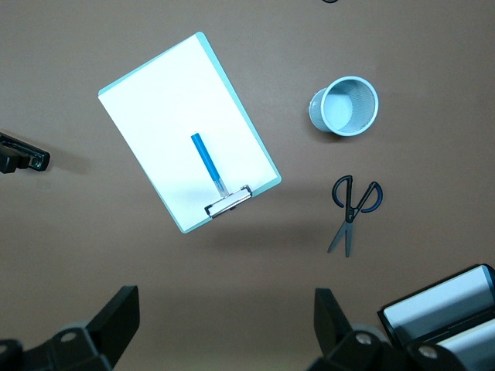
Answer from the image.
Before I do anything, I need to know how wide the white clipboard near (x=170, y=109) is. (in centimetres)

22.2 centimetres

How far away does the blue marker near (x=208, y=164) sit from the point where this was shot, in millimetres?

555 millimetres

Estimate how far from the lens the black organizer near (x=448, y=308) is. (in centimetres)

59.3 centimetres

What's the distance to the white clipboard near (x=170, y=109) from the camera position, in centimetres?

55.1 centimetres

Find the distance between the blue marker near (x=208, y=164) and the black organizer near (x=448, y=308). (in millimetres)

556 millimetres

